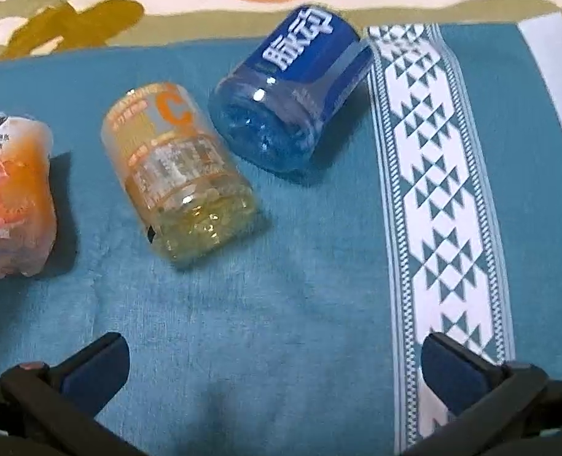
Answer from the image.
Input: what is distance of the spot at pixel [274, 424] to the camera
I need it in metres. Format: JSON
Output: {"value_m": 0.212}
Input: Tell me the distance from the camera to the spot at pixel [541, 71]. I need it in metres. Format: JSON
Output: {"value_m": 0.299}
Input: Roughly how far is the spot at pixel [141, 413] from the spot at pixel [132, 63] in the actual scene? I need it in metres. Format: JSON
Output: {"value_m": 0.240}
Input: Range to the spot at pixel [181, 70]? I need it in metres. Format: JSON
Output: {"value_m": 0.305}
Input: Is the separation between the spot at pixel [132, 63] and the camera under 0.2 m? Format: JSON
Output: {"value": false}
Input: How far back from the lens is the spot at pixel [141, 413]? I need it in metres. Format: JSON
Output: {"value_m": 0.214}
